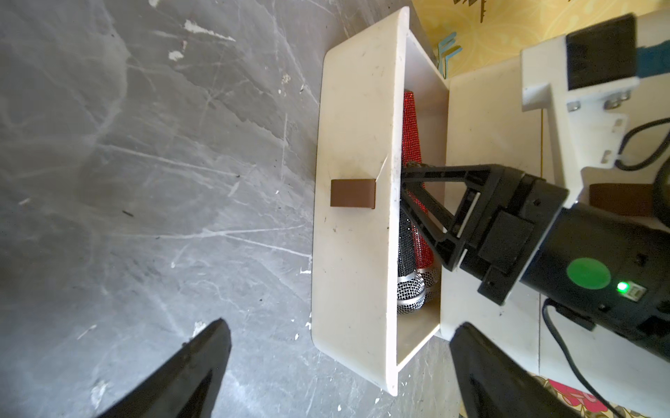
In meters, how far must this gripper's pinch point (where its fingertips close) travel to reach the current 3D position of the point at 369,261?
0.07

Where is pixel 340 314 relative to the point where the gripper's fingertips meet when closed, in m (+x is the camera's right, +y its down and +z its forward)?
(0.002, 0.032, 0.088)

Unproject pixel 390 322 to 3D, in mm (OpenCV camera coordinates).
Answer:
(36, 75, 156)

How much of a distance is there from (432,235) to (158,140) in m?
0.18

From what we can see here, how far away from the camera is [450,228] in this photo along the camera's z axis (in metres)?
0.17

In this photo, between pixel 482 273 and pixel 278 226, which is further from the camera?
pixel 278 226

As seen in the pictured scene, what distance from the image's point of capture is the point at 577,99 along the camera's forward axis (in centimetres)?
14.5

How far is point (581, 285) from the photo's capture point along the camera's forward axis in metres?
0.14

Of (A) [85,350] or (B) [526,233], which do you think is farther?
(B) [526,233]

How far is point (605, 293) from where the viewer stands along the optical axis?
0.13 metres

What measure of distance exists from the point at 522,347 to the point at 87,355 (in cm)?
28.7

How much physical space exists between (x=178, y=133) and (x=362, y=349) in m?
0.18

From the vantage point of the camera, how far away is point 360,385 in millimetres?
265

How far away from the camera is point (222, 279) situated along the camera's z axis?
0.15 m

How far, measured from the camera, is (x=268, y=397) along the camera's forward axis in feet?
0.58

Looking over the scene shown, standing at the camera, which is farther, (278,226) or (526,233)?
(278,226)

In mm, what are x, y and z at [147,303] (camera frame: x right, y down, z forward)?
(-99, 49, 121)

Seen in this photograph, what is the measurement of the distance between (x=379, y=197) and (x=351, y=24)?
193mm

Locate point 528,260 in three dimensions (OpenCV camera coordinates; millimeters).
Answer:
(113, 32, 138)

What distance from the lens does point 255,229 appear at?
0.548ft

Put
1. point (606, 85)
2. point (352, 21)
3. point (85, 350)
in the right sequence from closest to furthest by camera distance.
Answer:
point (85, 350)
point (606, 85)
point (352, 21)

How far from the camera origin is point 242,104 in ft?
0.52

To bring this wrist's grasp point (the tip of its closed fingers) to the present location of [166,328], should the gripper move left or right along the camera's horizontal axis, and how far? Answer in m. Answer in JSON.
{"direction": "left", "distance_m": 0.093}

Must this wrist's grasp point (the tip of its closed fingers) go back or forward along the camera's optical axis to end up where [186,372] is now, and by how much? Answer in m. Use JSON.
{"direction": "back", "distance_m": 0.022}

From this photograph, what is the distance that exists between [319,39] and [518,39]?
421mm

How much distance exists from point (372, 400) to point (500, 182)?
0.926ft

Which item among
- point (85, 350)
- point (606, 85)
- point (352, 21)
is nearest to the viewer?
point (85, 350)
